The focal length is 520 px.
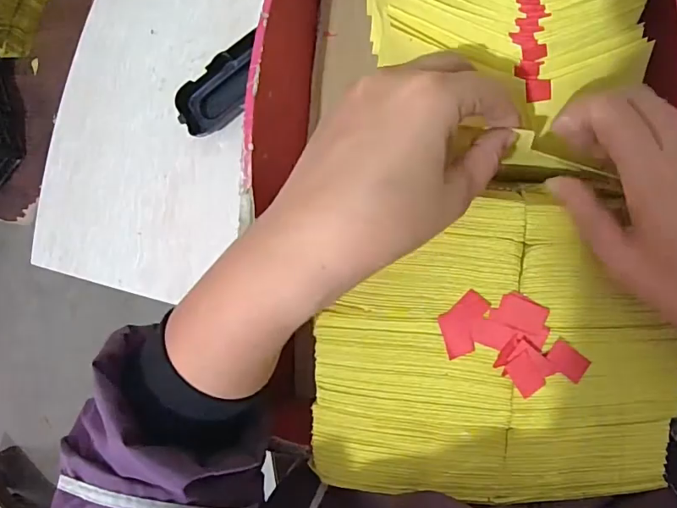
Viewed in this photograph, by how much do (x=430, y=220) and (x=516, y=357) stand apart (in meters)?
0.107

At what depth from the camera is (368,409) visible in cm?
28.3

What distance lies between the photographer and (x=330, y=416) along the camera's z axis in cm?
28.8

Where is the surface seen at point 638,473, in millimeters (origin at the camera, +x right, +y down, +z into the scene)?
(172, 129, 247)

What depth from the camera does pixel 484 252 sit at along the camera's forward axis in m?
0.272

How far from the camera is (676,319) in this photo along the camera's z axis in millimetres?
205

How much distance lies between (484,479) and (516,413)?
0.148ft

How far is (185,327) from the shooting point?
9.03 inches

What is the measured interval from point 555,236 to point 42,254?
48.9 cm

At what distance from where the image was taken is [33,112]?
4.682ft

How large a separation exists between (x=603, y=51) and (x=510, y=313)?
0.171 meters

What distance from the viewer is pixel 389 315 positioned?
11.07 inches

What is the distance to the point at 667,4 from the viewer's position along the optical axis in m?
0.283

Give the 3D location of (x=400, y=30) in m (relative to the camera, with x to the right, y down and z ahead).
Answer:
(0.033, -0.140, 0.302)

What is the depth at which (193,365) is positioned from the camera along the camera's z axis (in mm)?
222

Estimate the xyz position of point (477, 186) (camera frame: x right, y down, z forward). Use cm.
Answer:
(6.3, -3.2, 23.1)
